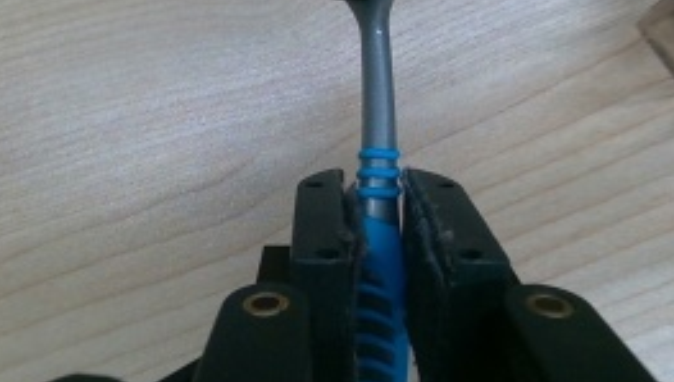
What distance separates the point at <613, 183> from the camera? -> 14.5 cm
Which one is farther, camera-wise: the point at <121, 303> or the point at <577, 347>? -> the point at <121, 303>
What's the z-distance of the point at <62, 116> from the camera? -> 14.5 cm
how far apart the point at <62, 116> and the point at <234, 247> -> 5.8 cm
